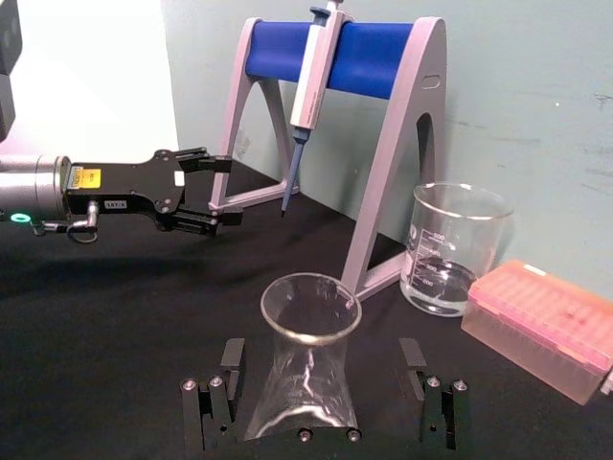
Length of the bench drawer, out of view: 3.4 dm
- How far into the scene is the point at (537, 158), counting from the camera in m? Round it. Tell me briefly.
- It's 0.37 m away.
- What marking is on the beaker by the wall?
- It has white printed graduation lines and text on its side.
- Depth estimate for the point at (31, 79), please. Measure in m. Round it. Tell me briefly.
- Roughly 0.82 m.
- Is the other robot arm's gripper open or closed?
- Open
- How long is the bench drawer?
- 3.4 dm
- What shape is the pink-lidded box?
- Rectangular
